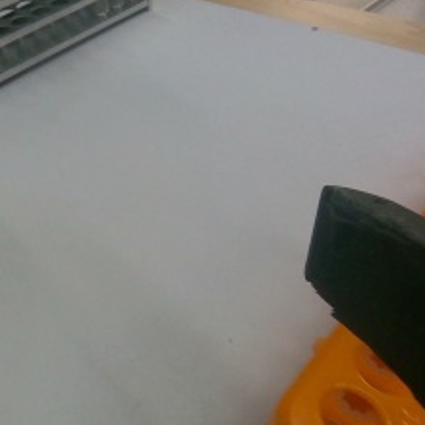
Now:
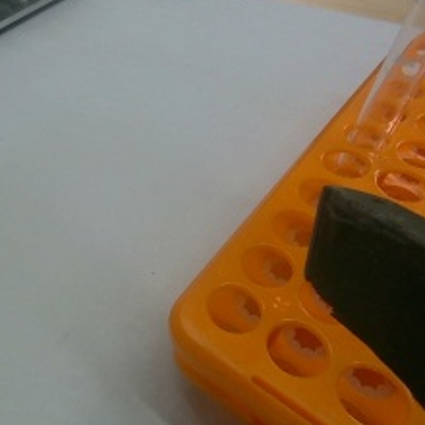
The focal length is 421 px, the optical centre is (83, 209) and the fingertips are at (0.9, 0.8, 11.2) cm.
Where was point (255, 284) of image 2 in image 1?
[374, 390]
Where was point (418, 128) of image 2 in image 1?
out of view
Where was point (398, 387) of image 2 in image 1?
out of view
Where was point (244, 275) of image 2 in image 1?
[360, 377]
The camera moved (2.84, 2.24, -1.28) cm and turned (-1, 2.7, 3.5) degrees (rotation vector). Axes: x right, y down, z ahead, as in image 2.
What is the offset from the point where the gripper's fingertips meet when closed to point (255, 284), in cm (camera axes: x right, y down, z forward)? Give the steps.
Match in image 1: (374, 390)
Lens distortion: small
With the camera's turn undone = (374, 390) rotated by (1, -2.7, -3.5) degrees = (354, 359)
Shift in x = 354 − 255 = 99 px
Pixels from centre = 354 − 83 = 271 px
Depth = (focal length × move right − pixels from centre × move ahead) ÷ shift = (421 × 2.84 − 271 × (-1.28)) ÷ 99 = (1195.64 − (-346.88)) ÷ 99 = 1542.52 ÷ 99 = 15.6 cm
Right of the camera = (x − centre x) × depth ÷ focal length = (255 − 83) × 15.6 ÷ 421 = 6.4 cm
Down from the camera = (y − centre y) × depth ÷ focal length = (284 − 209) × 15.6 ÷ 421 = 2.8 cm
From the fingertips = (right, down, depth) − fingertips = (6.4, 2.8, 15.6) − (0.9, 0.8, 11.2) = (5.5, 2.0, 4.4) cm
If I closed now, would that point be between the fingertips? no
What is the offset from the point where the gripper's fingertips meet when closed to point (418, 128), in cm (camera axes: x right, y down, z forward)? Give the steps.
Match in image 1: out of view, so can't triangulate
Estimated depth ≈ 19.3 cm
Right of the camera ≈ 15.5 cm
Down from the camera ≈ -3.8 cm
From the fingertips = (right, down, depth) − fingertips = (15.5, -3.8, 19.3) − (0.9, 0.8, 11.2) = (14.6, -4.6, 8.1) cm
If I closed now, would that point be between the fingertips? no
